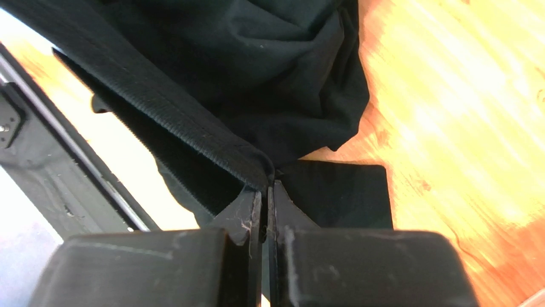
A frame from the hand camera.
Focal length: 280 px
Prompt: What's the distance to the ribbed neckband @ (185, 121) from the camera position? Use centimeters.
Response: approximately 12.4 centimetres

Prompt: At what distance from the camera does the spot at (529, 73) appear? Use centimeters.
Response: approximately 19.0 centimetres

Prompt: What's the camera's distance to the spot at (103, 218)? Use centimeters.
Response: approximately 36.2 centimetres

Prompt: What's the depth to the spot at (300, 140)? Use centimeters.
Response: approximately 23.9 centimetres

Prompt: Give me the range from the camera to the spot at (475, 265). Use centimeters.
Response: approximately 23.0 centimetres

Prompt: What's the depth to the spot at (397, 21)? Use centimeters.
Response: approximately 20.8 centimetres

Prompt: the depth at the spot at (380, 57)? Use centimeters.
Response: approximately 21.8 centimetres

